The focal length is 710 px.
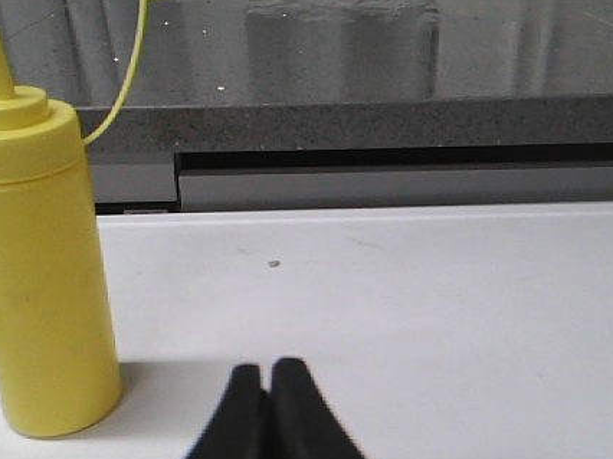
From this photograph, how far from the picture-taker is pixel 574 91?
57.6 cm

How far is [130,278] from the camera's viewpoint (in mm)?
506

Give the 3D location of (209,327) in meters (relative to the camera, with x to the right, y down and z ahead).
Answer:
(-0.063, 0.063, 0.454)

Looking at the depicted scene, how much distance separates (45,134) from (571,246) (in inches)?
15.67

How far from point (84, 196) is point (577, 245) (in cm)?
37.8

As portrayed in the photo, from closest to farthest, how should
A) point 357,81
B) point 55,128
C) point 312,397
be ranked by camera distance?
1. point 312,397
2. point 55,128
3. point 357,81

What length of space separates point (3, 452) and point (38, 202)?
0.140 meters

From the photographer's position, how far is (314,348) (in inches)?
17.05

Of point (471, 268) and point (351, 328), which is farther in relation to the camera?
point (471, 268)

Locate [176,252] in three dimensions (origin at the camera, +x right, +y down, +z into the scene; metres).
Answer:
(-0.100, 0.018, 0.540)

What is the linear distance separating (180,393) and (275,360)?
0.060m

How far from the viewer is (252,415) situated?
93mm

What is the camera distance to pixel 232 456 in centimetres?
8.3

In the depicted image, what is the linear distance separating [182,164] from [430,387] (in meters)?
0.301

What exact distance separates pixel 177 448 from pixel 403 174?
1.072ft

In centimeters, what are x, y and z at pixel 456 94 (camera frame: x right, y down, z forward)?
(12.0, -10.8, 57.3)

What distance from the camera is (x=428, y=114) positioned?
564 mm

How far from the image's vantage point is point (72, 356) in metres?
0.347

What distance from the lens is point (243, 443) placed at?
86mm

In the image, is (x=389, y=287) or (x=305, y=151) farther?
(x=305, y=151)

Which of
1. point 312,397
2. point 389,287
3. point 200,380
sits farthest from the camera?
point 389,287

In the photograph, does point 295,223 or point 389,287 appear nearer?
point 389,287

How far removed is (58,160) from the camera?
0.306 m
